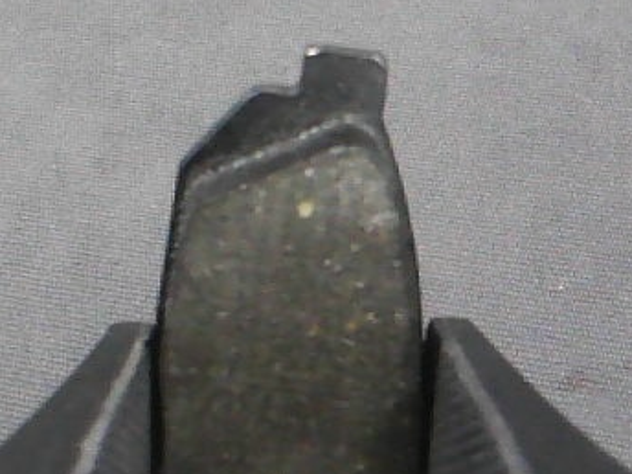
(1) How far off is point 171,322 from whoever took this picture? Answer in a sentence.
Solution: That's 11.6 centimeters.
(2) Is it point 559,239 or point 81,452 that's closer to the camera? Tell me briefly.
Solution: Point 81,452, by the look of it.
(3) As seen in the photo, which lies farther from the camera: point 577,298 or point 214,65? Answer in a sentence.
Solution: Point 214,65 sits farther back.
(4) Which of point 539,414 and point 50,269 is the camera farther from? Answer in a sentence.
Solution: It's point 50,269.
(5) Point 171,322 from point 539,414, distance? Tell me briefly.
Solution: About 4.7 centimeters apart.
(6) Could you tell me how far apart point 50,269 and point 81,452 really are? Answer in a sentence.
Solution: I get 33.1 centimeters.
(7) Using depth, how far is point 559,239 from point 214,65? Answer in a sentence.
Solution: They're about 18.7 centimeters apart.
